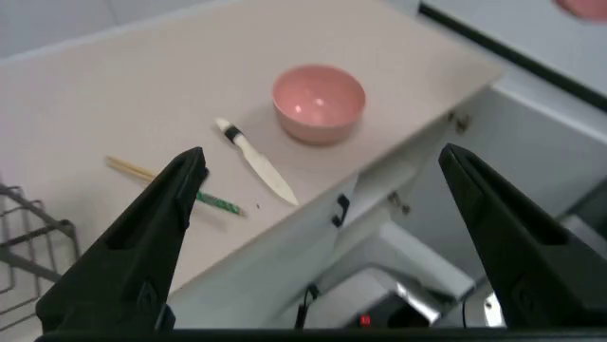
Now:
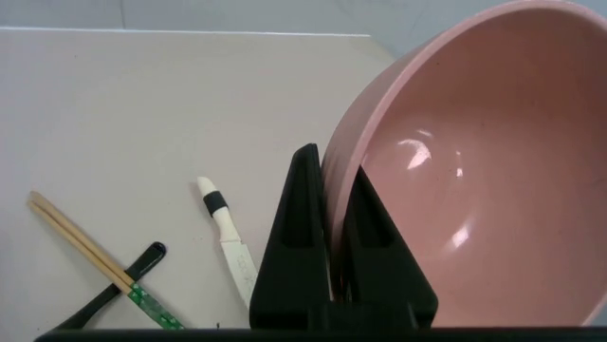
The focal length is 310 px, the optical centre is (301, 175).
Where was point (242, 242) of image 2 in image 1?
[260, 154]
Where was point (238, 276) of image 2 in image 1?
[263, 175]
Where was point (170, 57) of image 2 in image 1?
[162, 37]
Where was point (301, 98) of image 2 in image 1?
[279, 40]
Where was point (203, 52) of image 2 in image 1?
[187, 25]
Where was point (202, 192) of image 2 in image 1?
[221, 128]
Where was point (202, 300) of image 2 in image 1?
[243, 194]
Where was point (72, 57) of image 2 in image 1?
[88, 59]
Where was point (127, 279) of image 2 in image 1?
hidden
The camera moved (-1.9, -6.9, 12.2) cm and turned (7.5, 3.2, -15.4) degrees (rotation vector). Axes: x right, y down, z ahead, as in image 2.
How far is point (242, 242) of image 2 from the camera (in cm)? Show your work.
Match in image 1: (260, 154)
Lens distortion: small
With the camera's turn undone = (260, 154) rotated by (-7.5, -3.2, 15.4) degrees = (244, 182)
Shift in y = 182 - 242 = -60 px
Pixels from centre = 182 - 175 = 7 px
Depth = (focal length · move down - pixels from centre · move ahead) / shift = (310 · (-6.9) - 7 · 12.2) / (-60) = (-2139 - 85.4) / (-60) = -2224.4 / (-60) = 37.1 cm
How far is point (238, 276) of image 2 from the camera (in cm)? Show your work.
Match in image 1: (263, 175)
Lens distortion: small
With the camera's turn undone = (263, 175) rotated by (-7.5, -3.2, 15.4) degrees = (241, 203)
Shift in y = 203 - 276 = -73 px
Pixels from centre = 203 - 175 = 28 px
Depth = (focal length · move down - pixels from centre · move ahead) / shift = (310 · (-6.9) - 28 · 12.2) / (-73) = (-2139 - 341.6) / (-73) = -2480.6 / (-73) = 34.0 cm
